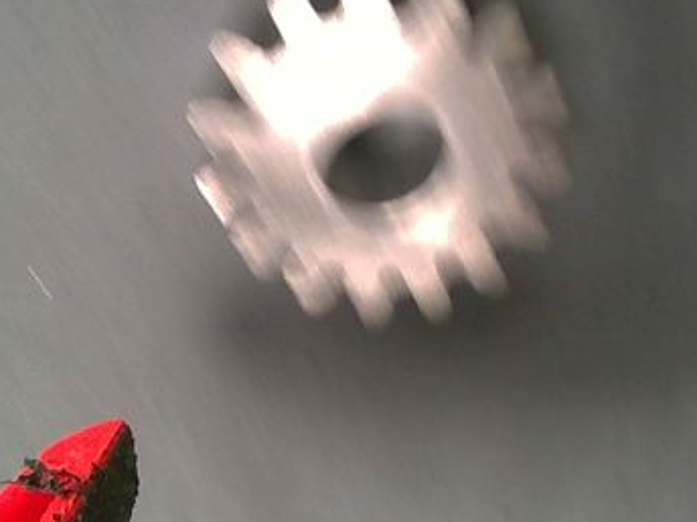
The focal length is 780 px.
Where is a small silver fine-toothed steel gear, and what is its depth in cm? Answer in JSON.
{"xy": [359, 65], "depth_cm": 10.1}
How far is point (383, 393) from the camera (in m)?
0.130
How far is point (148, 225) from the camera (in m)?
0.113
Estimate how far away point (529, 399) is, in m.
0.133
